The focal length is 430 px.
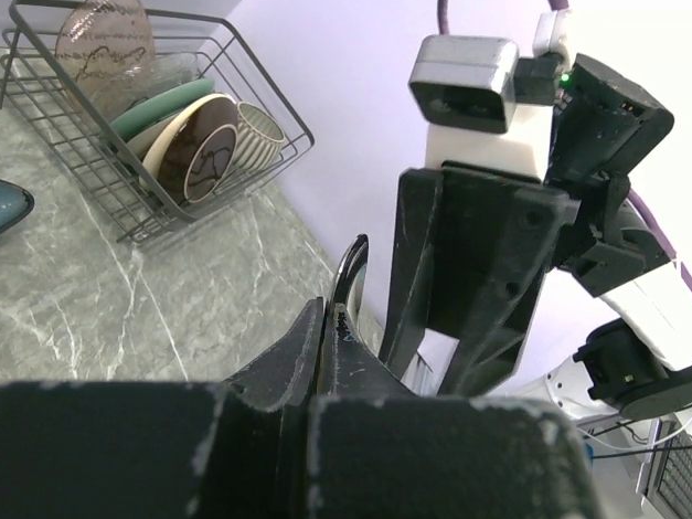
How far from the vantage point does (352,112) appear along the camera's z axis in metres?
0.759

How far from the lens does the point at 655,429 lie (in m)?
0.703

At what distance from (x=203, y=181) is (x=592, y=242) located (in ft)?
1.450

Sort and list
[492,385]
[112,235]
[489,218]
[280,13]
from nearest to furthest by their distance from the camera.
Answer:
[489,218] → [492,385] → [112,235] → [280,13]

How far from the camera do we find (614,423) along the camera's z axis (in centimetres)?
75.8

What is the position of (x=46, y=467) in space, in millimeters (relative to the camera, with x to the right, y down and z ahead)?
(-21, 15, 30)

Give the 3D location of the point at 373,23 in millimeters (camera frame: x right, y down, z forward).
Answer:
(44, -379, 690)

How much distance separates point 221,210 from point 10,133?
0.268 metres

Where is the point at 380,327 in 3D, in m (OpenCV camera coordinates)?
(0.069, 0.136, 0.870)

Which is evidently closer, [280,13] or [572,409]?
[572,409]

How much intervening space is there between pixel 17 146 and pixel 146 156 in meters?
0.122

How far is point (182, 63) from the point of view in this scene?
1.678 feet

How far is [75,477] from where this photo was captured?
29 mm

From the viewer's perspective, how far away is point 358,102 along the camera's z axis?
2.457 ft

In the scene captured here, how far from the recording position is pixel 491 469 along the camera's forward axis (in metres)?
0.030

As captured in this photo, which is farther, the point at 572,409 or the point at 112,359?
the point at 572,409

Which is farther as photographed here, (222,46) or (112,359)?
(222,46)

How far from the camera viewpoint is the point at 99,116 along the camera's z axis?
0.388 m

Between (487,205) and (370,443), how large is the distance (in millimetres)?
185

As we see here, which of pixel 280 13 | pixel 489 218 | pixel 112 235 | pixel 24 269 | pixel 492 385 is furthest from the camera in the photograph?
pixel 280 13

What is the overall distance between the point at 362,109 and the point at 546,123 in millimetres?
605

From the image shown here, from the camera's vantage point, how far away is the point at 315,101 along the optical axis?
768mm

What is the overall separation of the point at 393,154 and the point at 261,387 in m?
0.733
